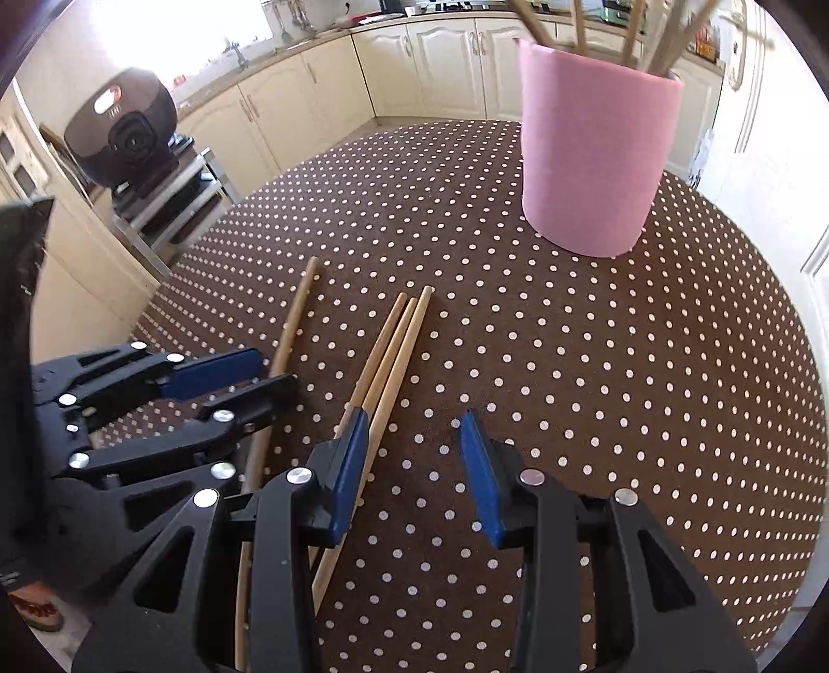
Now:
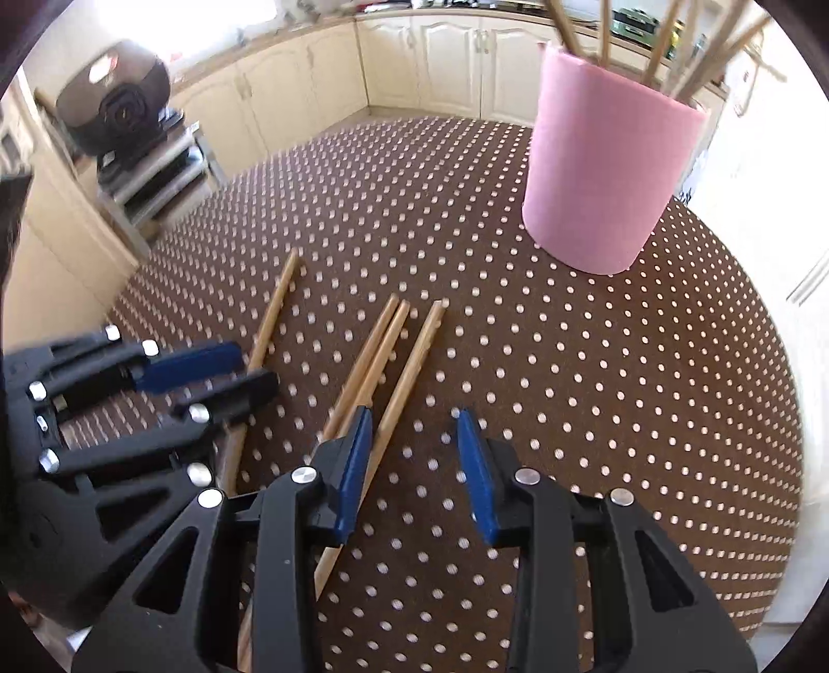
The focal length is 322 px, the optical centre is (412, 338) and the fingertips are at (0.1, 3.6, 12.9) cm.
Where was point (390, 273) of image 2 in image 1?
[398, 271]
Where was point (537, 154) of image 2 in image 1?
[526, 146]
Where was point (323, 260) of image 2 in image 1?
[334, 265]
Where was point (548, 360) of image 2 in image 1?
[554, 342]
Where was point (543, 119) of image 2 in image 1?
[527, 111]
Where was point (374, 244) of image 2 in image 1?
[382, 246]
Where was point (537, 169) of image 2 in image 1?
[527, 160]
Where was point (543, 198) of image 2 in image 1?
[536, 187]
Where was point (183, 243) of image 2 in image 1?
[202, 258]
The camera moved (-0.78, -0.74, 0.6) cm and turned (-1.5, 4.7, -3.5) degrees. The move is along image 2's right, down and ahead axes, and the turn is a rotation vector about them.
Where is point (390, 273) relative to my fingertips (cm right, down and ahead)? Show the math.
In image 1: (398, 271)
Lens distortion: small
Without the rotation = (398, 271) rotated by (1.5, -4.7, 3.5) degrees = (376, 260)
Disparity in x = 376 - 390 = -14 px
Pixels from centre = 376 - 412 = -36 px
Depth = (focal length * move right - pixels from centre * move ahead) / disparity = (322 * (-0.78) - (-36) * 0.6) / (-14) = (-251.16 - (-21.6)) / (-14) = -229.56 / (-14) = 16.4 cm
Right of the camera = (x - centre x) * depth / focal length = (390 - 412) * 16.4 / 322 = -1.1 cm
Down from the camera = (y - centre y) * depth / focal length = (273 - 338) * 16.4 / 322 = -3.3 cm
From the fingertips = (right, down, depth) - fingertips = (-1.1, -3.3, 16.4) - (0.1, 3.6, 12.9) = (-1.2, -6.9, 3.5) cm
Between the fingers? no
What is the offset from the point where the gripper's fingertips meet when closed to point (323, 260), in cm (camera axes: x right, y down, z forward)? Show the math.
In image 1: (334, 265)
Lens distortion: too large to triangulate
Depth: about 16.8 cm
Right of the camera: about -4.9 cm
Down from the camera: about -4.3 cm
From the fingertips = (right, down, depth) - fingertips = (-4.9, -4.3, 16.8) - (0.1, 3.6, 12.9) = (-5.0, -7.9, 3.9) cm
Between the fingers? no
